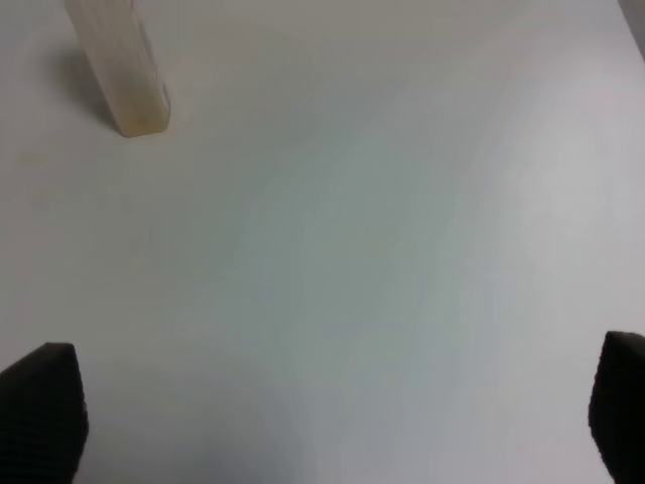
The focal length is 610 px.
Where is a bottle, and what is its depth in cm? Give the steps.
Position in the image: (126, 71)
Endpoints: (94, 73), (152, 51)
Size in the image = √((152 − 94)² + (73 − 51)²) = 62 px
Actual size ≈ 4.1 cm
Depth = focal length × actual size ÷ size in the image = 610 × 4.1 ÷ 62 = 40.3 cm
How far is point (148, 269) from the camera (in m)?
0.41
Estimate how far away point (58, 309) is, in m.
0.39
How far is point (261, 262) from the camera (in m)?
0.41
